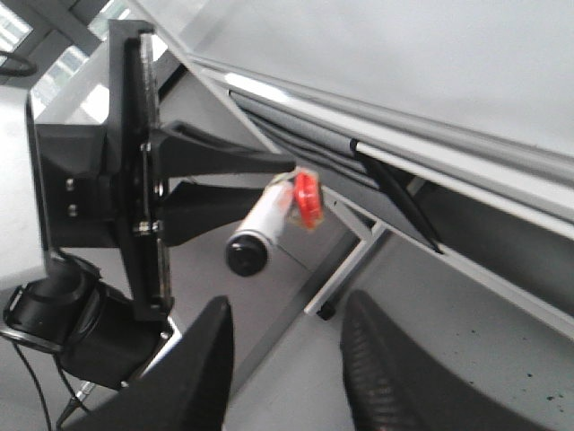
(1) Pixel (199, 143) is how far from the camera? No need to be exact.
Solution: ~9 in.
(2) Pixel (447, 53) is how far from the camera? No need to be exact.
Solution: ~10 in.
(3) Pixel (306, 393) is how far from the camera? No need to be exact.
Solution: ~48 in.
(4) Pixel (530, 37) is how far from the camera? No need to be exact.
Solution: ~8 in.
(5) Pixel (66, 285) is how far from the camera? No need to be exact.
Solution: ~17 in.
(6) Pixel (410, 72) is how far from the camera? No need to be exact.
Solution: ~11 in.
